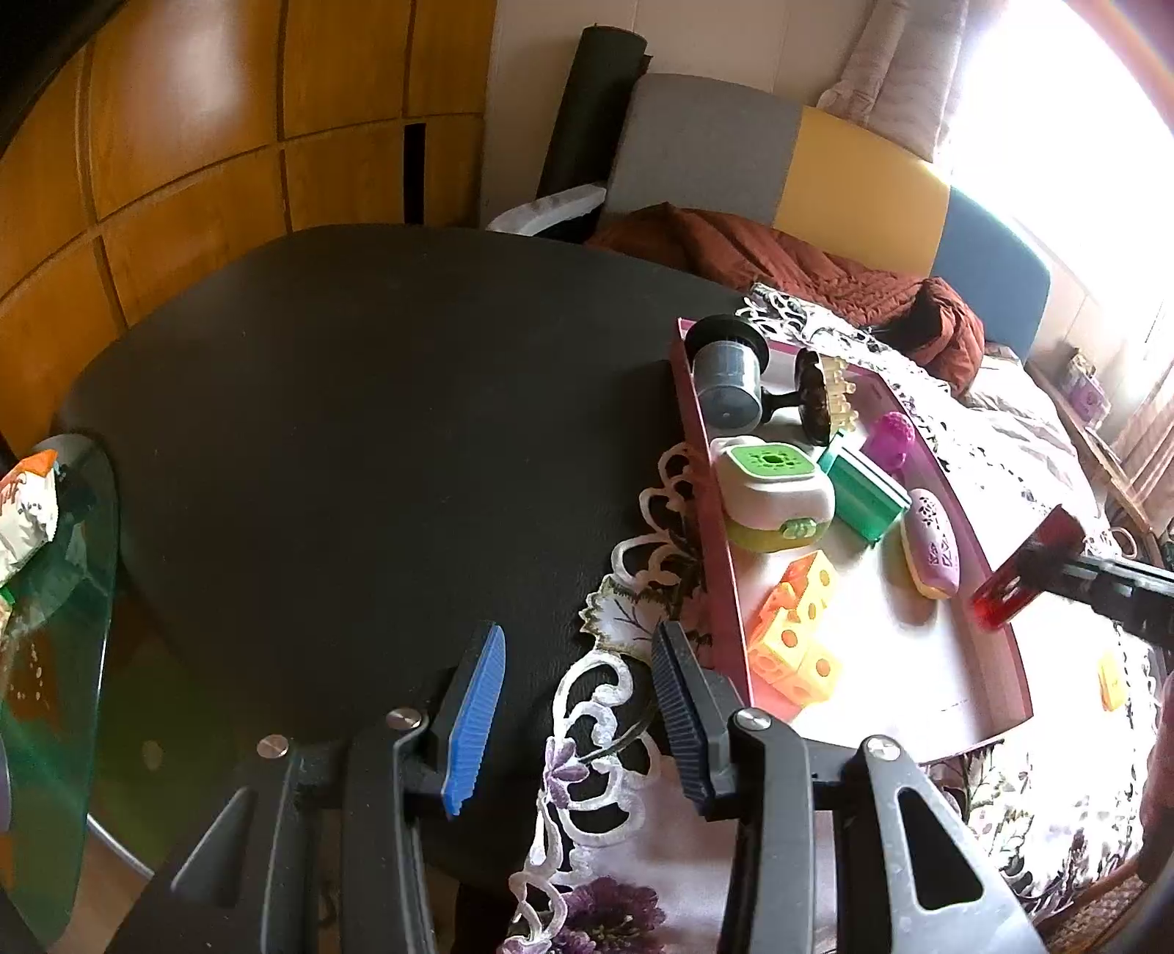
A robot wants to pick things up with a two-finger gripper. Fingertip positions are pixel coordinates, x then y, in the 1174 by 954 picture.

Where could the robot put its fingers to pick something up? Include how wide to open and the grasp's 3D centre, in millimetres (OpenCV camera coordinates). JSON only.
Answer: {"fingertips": [[513, 742], [602, 765]], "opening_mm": 32, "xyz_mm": [-7, 85, 142]}

